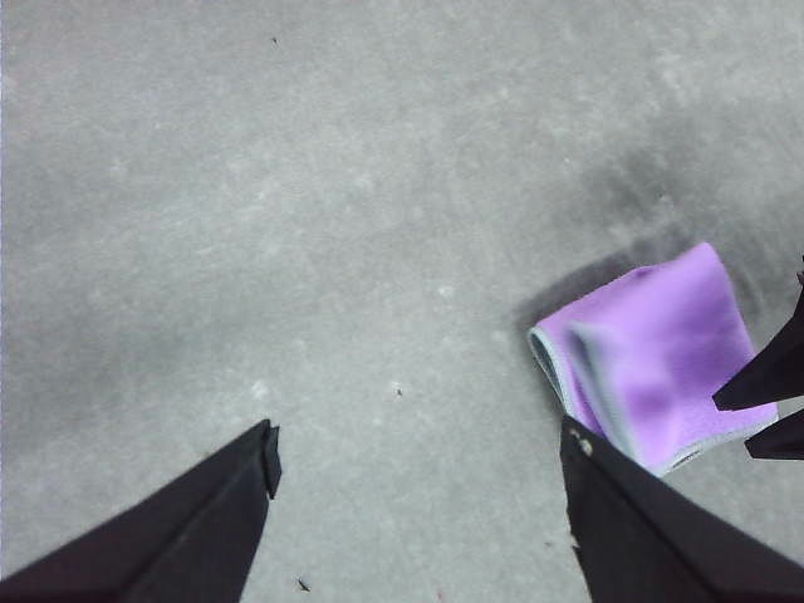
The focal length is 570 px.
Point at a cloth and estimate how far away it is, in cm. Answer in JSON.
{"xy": [635, 357], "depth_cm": 35.1}
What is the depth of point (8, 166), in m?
0.332
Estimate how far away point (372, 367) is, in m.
0.343
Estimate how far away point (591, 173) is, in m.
0.402
